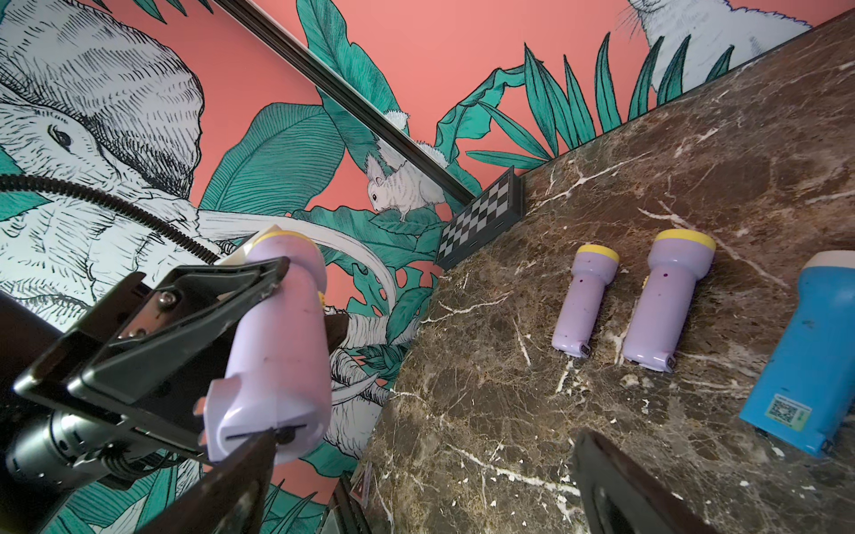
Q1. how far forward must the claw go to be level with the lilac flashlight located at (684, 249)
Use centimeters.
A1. about 19 cm

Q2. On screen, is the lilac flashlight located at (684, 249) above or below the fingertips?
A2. above

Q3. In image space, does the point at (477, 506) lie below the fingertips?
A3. yes

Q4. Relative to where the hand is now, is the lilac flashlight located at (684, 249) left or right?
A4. right

